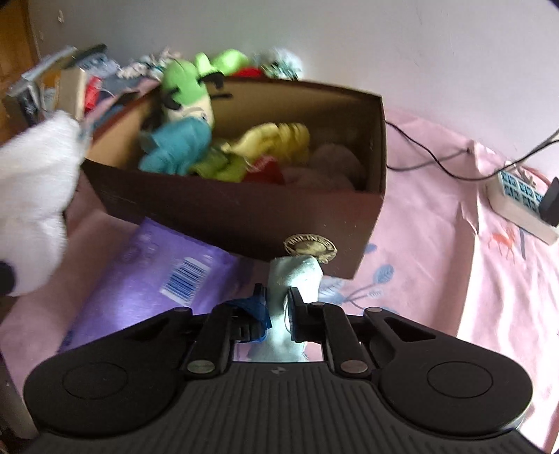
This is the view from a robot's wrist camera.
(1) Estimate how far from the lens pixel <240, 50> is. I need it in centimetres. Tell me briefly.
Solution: Maybe 56.1 cm.
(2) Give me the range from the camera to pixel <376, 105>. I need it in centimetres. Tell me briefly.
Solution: 28.4 cm, roughly.
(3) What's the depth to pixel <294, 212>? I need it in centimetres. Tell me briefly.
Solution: 17.9 cm, roughly.
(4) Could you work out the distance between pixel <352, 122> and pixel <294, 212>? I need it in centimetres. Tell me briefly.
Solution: I get 21.1 cm.
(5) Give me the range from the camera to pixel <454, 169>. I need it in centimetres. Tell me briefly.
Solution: Maybe 35.7 cm.
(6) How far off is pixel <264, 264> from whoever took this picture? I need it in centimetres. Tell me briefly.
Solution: 25.0 cm or so.
